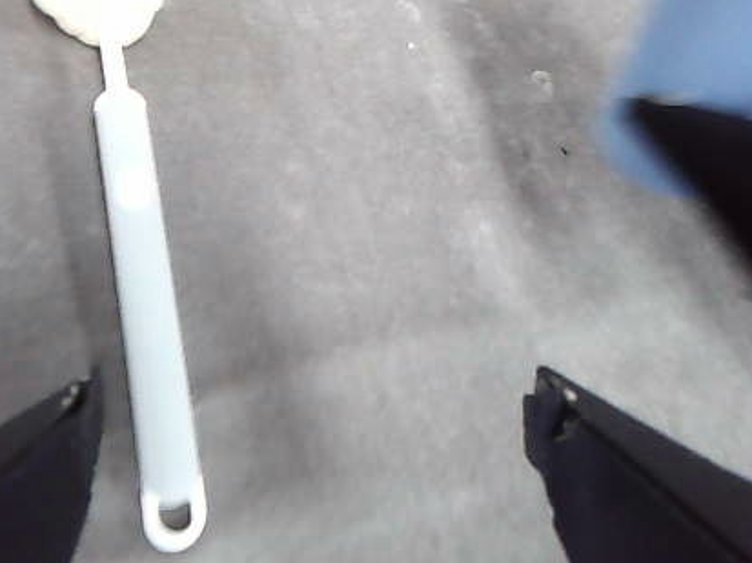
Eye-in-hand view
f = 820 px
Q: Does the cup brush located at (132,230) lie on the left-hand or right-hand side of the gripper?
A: Left
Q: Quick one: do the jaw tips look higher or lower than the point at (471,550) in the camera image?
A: Higher
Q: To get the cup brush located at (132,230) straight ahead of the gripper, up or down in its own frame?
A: Down
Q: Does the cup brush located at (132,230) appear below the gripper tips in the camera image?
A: No
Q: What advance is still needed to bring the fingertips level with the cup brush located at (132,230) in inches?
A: Approximately 6.1 in
